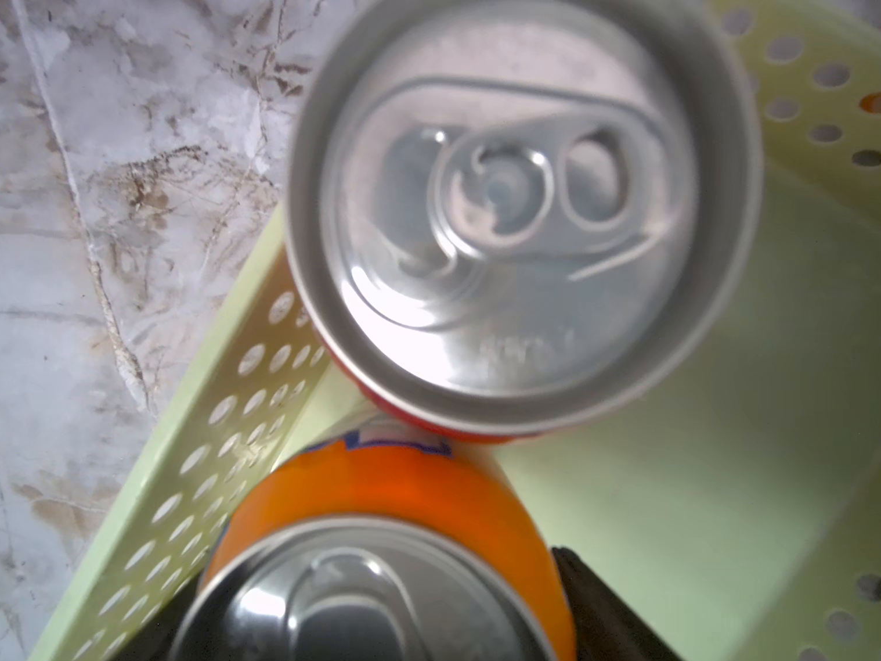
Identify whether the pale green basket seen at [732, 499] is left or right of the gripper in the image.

right

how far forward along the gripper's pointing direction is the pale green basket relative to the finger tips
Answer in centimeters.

4.8 cm

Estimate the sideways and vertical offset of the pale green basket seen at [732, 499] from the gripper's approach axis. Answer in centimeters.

right by 12.8 cm, then down by 2.8 cm

